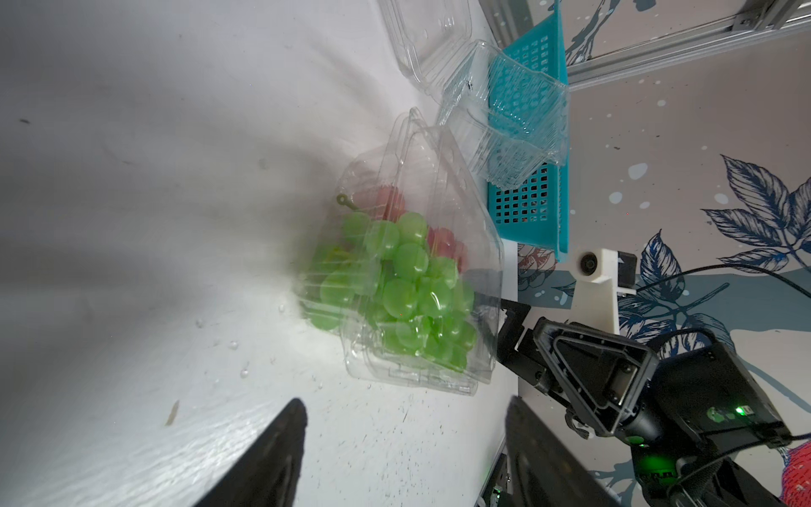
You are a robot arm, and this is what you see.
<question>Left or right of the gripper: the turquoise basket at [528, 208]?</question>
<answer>right</answer>
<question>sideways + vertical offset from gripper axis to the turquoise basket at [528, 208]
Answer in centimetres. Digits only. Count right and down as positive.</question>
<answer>18.2, 5.2</answer>
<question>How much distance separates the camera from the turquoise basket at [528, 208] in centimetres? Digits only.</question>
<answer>41.8</answer>
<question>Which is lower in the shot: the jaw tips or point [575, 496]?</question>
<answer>point [575, 496]</answer>
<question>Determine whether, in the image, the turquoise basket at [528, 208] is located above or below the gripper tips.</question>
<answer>above</answer>
